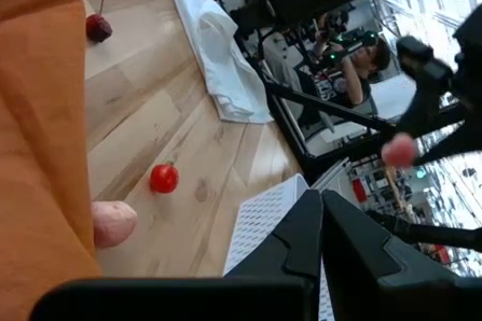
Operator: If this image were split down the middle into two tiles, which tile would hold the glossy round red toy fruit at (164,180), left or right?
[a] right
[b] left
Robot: b
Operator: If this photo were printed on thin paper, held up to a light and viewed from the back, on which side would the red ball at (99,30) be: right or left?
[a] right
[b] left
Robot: a
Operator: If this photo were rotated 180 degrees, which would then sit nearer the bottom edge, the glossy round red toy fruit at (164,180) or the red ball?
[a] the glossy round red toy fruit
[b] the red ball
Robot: b
